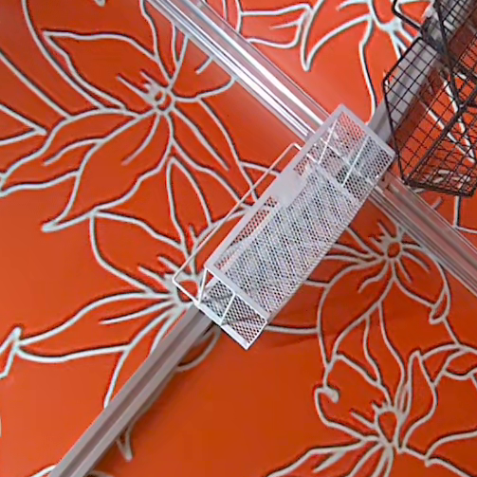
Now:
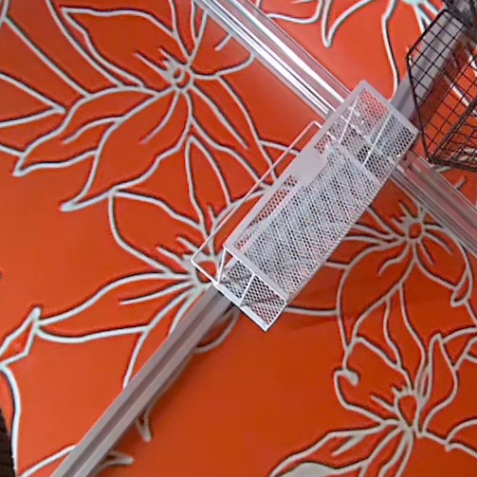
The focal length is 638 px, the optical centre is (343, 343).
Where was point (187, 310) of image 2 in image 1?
[168, 329]
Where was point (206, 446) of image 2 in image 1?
[187, 464]
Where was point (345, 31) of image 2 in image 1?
[323, 56]
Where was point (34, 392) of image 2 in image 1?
[14, 412]
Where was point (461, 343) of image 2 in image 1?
[440, 360]
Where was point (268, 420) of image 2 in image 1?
[249, 438]
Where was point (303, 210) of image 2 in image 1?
[285, 230]
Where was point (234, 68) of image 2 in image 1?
[215, 91]
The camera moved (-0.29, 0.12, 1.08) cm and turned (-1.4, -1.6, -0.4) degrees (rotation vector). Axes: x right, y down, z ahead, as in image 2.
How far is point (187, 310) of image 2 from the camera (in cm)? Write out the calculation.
Same point in image 1: (168, 329)
Lens distortion: small
Without the rotation = (168, 329) rotated by (1.4, 1.6, 0.4) degrees = (187, 312)
Parallax in y = 312 - 310 = 2 px, too small to triangulate
Estimated depth ≈ 77.1 cm
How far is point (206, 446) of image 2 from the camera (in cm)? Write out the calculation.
Same point in image 1: (187, 464)
Lens distortion: small, but non-square pixels can throw off triangulation
Estimated depth ≈ 74.7 cm
